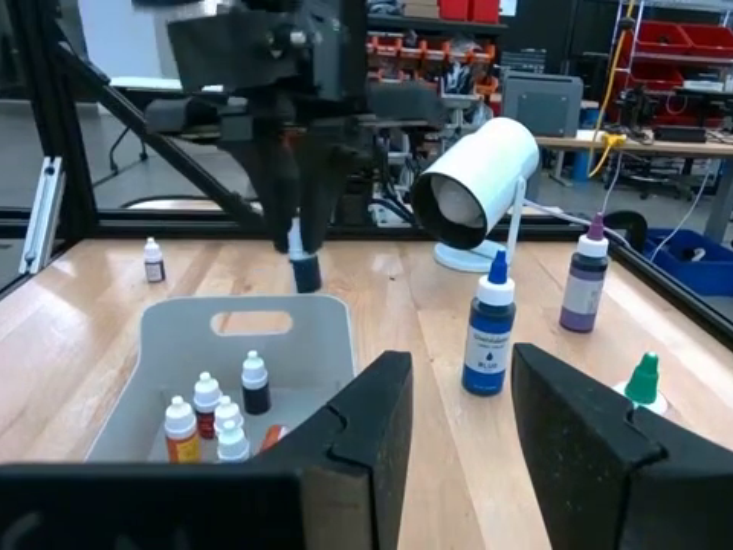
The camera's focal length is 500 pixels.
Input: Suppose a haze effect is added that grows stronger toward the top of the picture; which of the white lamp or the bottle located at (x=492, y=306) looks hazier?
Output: the white lamp
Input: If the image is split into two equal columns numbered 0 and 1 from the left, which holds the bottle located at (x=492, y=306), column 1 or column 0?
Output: column 1
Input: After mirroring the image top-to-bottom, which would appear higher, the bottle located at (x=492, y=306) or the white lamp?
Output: the bottle
